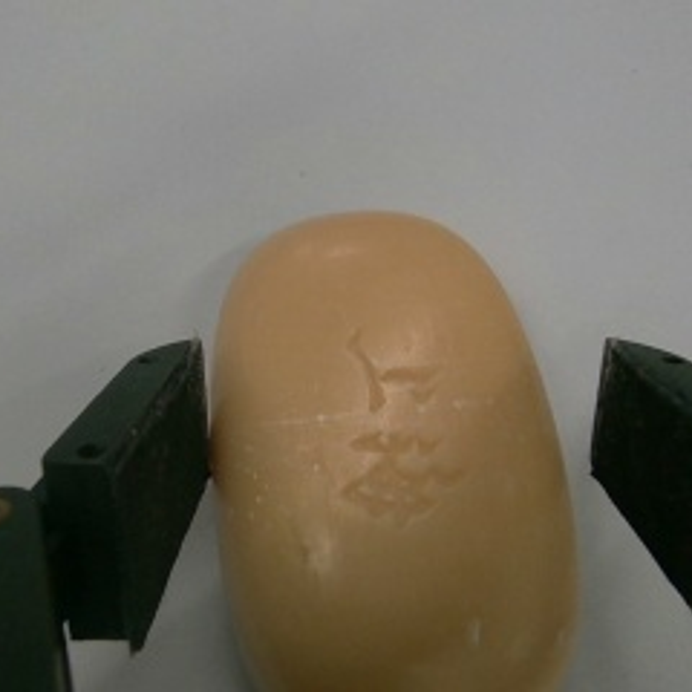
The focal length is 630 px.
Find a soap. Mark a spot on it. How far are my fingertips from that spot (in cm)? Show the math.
Where the fingertips would meet: pixel (388, 387), depth ≈ 11.4 cm
Soap: pixel (399, 540), depth ≈ 7.6 cm
Ahead = object depth − fingertip depth = 7.6 − 11.4 = -3.8 cm
Right of the fingertips ≈ -0.2 cm
Down from the fingertips ≈ 1.6 cm
Total distance = √(ahead² + right² + down²) = √((-3.8)² + (-0.2)² + 1.6²) = 4.1 cm
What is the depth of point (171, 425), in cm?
7.9
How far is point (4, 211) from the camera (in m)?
0.139
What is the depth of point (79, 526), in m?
0.065
